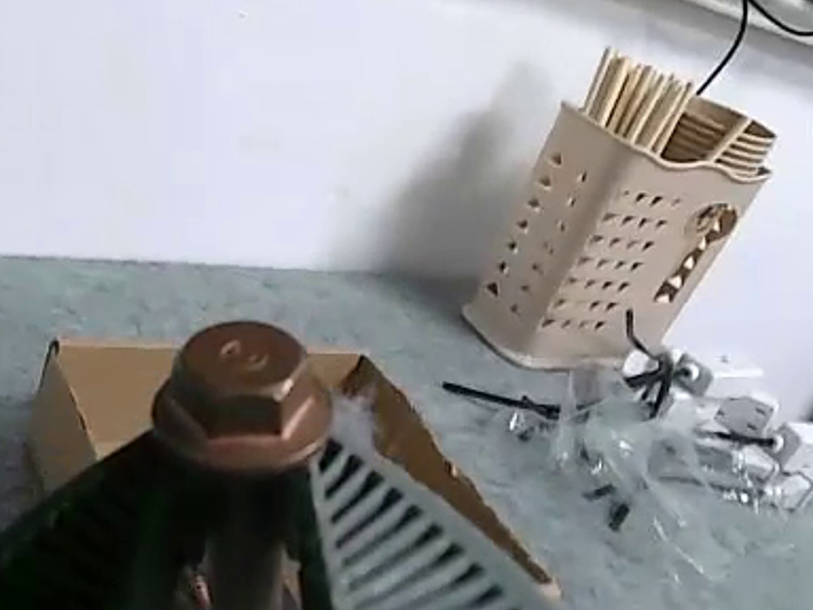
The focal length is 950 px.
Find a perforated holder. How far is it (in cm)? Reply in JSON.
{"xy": [619, 227], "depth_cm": 58.0}
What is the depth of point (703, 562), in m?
0.481
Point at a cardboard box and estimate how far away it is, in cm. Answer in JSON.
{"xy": [73, 418], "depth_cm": 34.4}
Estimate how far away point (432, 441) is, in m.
0.402
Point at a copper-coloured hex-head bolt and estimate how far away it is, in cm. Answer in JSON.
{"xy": [242, 407], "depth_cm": 10.9}
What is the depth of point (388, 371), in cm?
54.8
